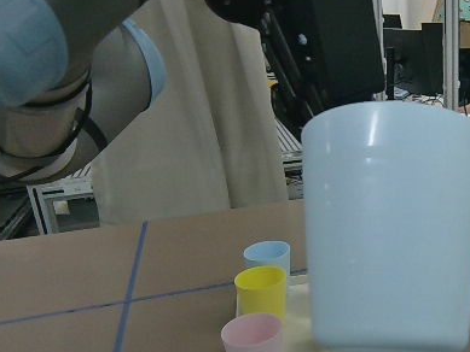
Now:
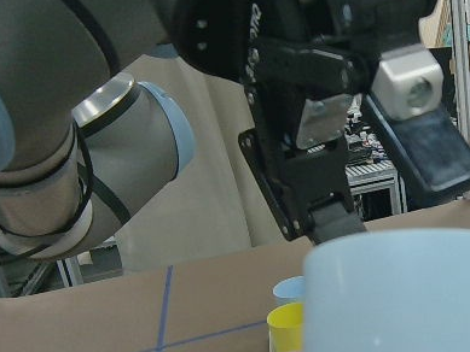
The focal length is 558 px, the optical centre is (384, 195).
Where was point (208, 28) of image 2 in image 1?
moved
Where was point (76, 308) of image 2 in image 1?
[47, 256]
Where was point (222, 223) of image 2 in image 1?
[202, 183]
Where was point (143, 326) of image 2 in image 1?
[113, 278]
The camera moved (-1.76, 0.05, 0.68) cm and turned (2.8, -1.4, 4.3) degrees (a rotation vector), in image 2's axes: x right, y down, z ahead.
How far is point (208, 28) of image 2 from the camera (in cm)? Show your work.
Same point in image 1: it moved, so can't triangulate
Estimated depth ≈ 27.3 cm
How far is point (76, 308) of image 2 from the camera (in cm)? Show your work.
Same point in image 1: (47, 256)
Lens distortion: small
With the camera's turn undone = (47, 256) rotated by (-2.8, 1.4, -4.3) degrees = (69, 307)
Disparity in x = 69 - 76 = -7 px, too small to triangulate
Estimated depth ≈ 114.5 cm
